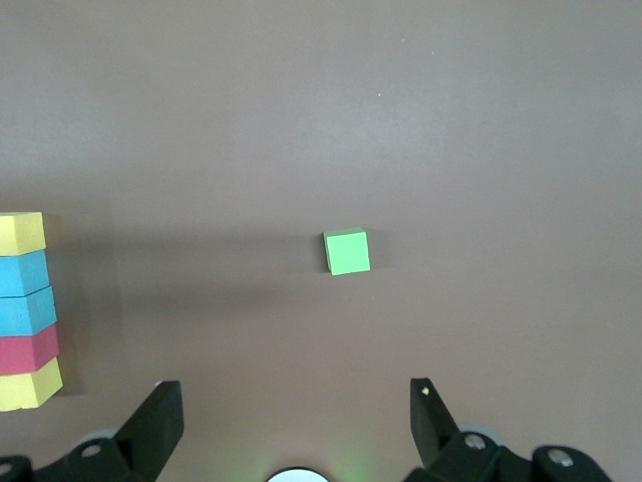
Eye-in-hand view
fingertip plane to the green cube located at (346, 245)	0.417 meters
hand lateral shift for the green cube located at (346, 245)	Right by 0.049 meters
